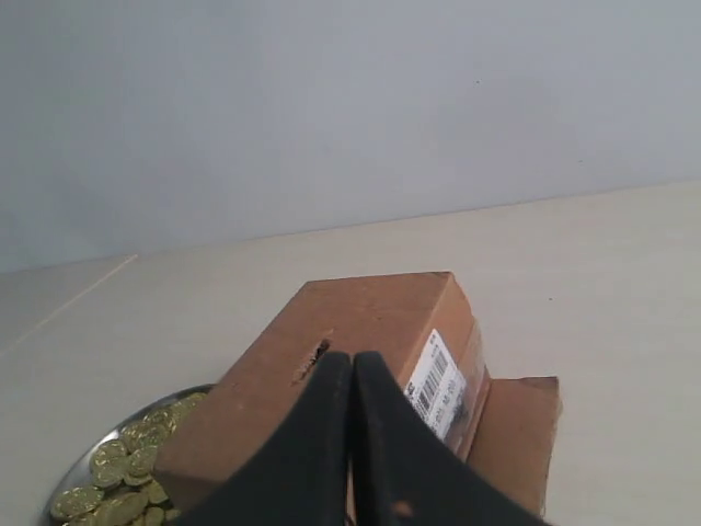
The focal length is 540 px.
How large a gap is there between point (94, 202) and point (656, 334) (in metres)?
0.995

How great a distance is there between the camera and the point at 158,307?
31.93 inches

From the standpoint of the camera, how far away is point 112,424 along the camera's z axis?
568 mm

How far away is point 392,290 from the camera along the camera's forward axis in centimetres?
39.2

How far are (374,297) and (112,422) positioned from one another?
354 millimetres

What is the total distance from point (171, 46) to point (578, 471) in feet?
2.482

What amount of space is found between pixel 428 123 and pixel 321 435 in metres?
0.661

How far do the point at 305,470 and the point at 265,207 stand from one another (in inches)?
33.29

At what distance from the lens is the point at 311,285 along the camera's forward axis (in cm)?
44.8

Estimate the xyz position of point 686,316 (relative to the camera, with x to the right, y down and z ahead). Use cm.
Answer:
(26.6, 5.8, 42.9)

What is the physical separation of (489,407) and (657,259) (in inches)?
9.36

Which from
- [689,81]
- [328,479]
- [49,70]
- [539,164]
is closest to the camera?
[328,479]

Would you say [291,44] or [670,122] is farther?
[291,44]

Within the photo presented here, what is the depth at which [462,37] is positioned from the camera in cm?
63.5

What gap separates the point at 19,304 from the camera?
1063mm

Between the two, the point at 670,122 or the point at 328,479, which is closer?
the point at 328,479

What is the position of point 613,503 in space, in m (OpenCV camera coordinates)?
(0.152, 0.150, 0.313)

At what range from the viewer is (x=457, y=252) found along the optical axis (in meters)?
0.651

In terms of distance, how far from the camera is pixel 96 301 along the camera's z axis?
3.045 feet

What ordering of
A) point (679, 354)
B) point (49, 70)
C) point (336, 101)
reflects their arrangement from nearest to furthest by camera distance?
point (679, 354), point (336, 101), point (49, 70)

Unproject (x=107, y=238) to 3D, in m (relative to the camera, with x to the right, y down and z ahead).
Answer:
(-0.495, -0.008, 1.118)

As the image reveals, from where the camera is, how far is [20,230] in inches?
48.43

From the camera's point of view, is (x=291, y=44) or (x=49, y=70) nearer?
(x=291, y=44)
